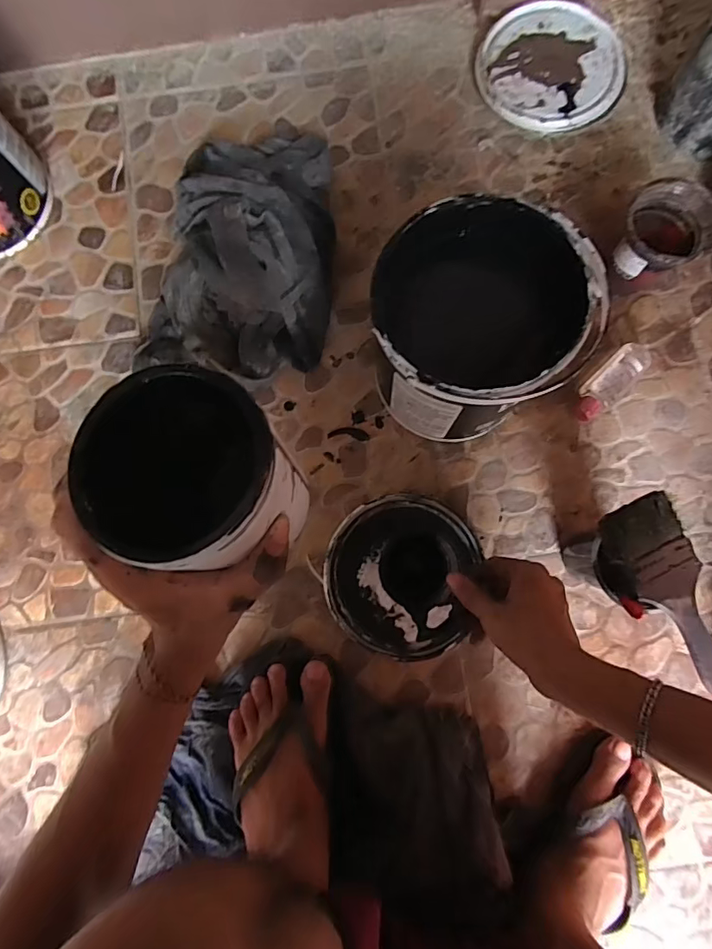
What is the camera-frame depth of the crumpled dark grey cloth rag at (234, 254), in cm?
56.2
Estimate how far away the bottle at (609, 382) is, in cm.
56.3
